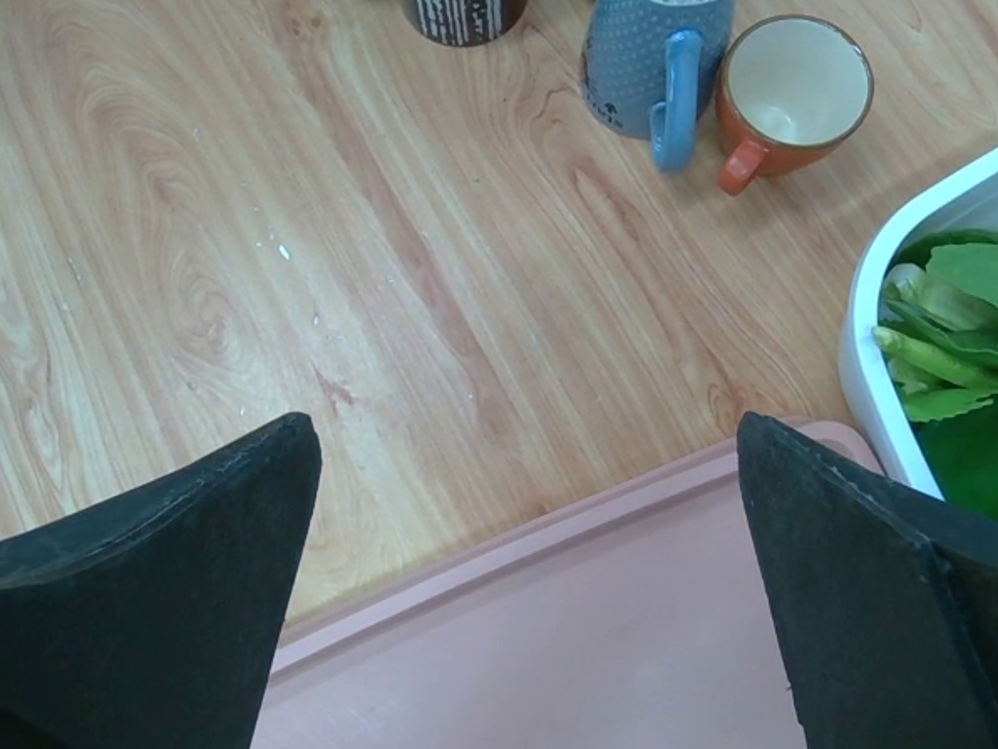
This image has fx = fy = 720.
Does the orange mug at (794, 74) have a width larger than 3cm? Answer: yep
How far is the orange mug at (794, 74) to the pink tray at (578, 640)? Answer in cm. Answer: 26.1cm
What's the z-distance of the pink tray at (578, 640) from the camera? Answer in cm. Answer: 30.3cm
